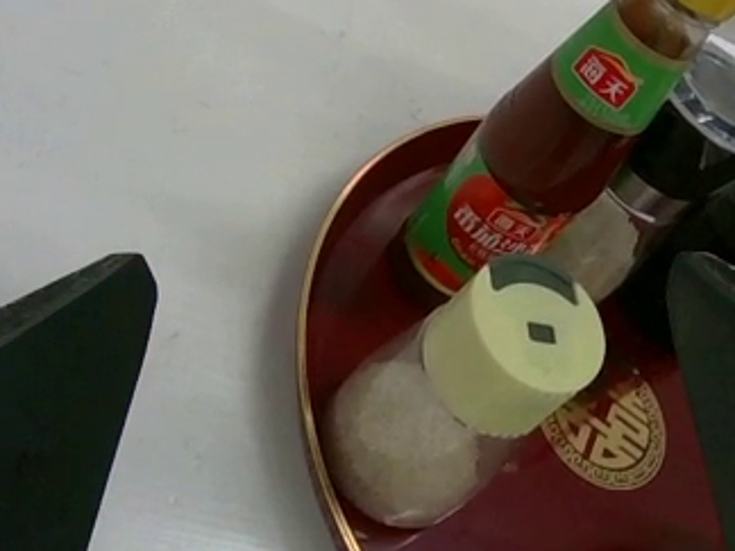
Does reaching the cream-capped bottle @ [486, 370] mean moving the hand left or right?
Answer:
Right
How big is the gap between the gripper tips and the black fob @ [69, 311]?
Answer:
Not in this picture
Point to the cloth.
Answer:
Cloth not found
